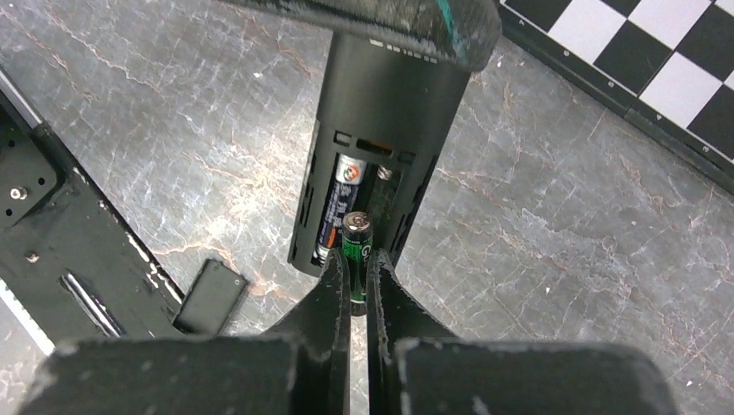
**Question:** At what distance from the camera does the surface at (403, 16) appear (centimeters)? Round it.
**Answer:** about 10 centimeters

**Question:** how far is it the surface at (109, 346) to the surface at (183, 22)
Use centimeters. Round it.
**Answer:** about 36 centimeters

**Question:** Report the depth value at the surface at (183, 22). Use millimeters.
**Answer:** about 334 millimeters

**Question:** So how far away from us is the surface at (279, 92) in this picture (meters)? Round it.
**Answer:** about 0.33 meters

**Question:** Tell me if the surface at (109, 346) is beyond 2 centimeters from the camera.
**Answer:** yes

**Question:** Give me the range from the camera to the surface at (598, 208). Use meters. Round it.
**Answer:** about 0.31 meters

